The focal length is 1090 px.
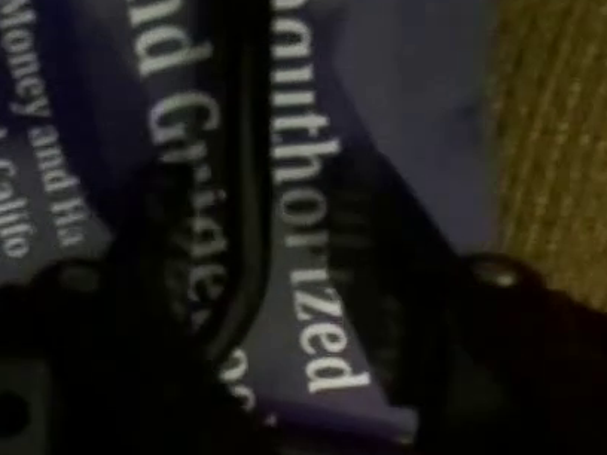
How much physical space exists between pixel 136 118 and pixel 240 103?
0.050 ft

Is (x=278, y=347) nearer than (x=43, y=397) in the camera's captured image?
No

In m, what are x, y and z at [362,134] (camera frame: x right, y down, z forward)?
(0.008, -0.014, 0.170)

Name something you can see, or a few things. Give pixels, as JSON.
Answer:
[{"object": "coat hanger", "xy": [240, 51]}]

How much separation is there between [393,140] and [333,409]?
5.5cm

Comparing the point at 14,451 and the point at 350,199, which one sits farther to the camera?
the point at 350,199

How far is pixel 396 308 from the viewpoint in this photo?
0.15 m

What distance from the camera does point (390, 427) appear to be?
20.7 centimetres

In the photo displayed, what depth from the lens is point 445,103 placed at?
17.1 centimetres

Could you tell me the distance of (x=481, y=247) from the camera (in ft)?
0.63

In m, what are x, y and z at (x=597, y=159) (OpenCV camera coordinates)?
(0.045, -0.011, 0.187)

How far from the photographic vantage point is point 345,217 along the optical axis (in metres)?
0.18

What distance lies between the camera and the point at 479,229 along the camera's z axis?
0.19 meters

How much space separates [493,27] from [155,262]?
0.211 ft

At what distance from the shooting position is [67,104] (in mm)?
151

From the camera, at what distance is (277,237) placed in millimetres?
177

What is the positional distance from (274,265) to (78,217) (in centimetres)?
3.5

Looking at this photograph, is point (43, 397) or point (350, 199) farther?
point (350, 199)
